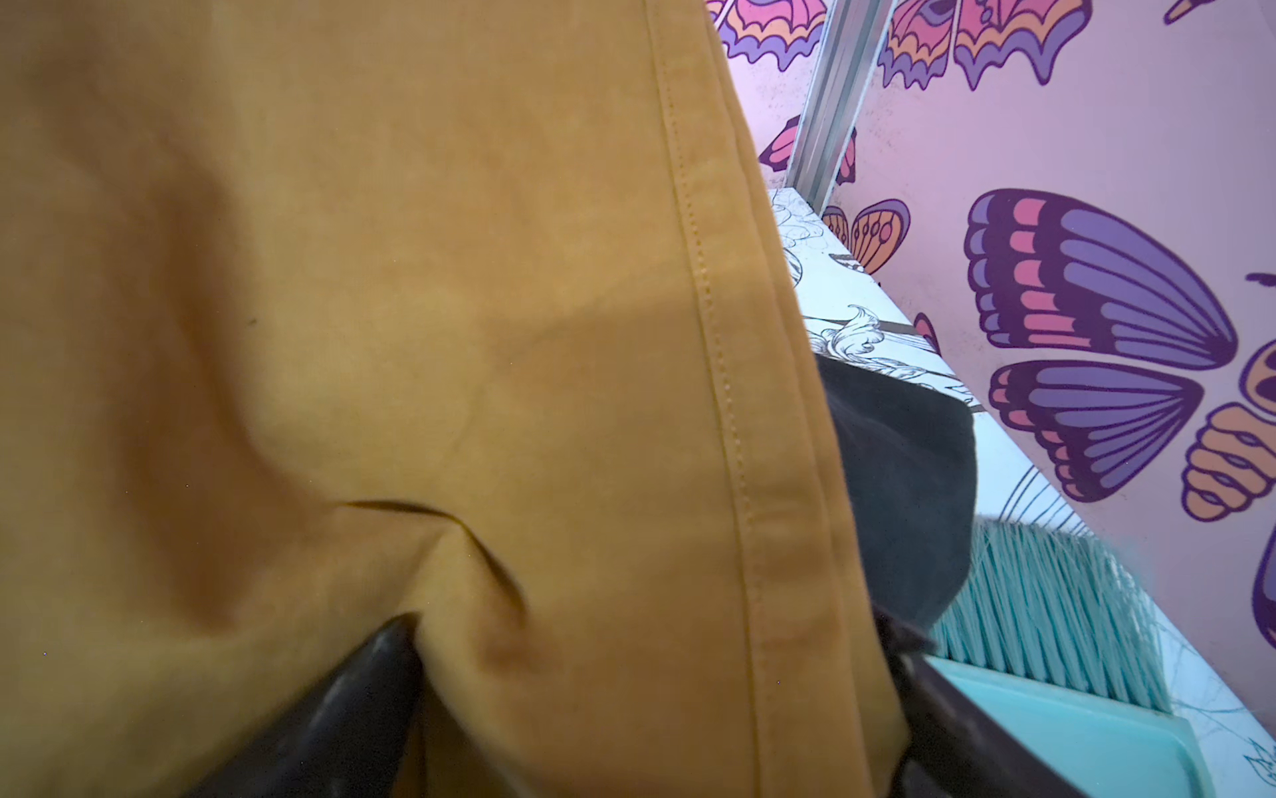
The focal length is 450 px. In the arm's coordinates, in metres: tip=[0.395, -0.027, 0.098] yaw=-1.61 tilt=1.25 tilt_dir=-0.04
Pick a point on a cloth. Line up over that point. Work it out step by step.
Cloth: pixel (405, 356)
Going straight down, the gripper lands at: (627, 720)
Error right in the image: about -0.044 m
Error up in the image: about 0.034 m
Image right, in the arm's axes = (cos(yaw), sin(yaw)) = (cos(-1.61), sin(-1.61)) = (-0.039, -0.999)
Image up, in the arm's axes = (-sin(yaw), cos(yaw)) = (0.999, -0.039)
Move = error right * image right + error up * image up = -0.044 * (-0.039, -0.999) + 0.034 * (0.999, -0.039) = (0.036, 0.043) m
Goal = tip + move = (0.395, -0.027) + (0.036, 0.043) = (0.431, 0.016) m
Distance to move = sqrt(0.036^2 + 0.043^2) = 0.056 m
Already lined up (within 0.02 m)? 0.056 >= 0.02, so no
